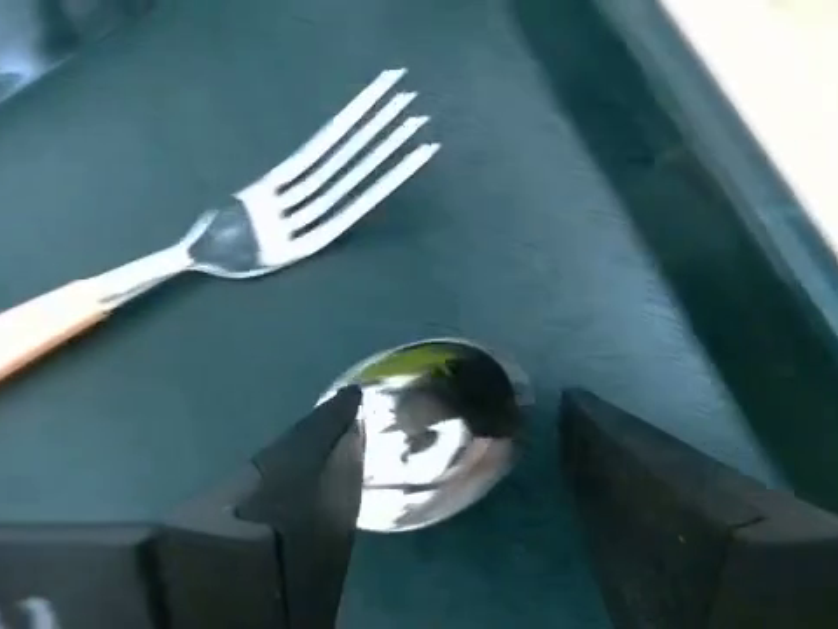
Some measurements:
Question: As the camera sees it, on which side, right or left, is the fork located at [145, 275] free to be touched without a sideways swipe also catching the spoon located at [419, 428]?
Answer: Left

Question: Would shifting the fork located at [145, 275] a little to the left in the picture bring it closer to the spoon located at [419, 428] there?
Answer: No

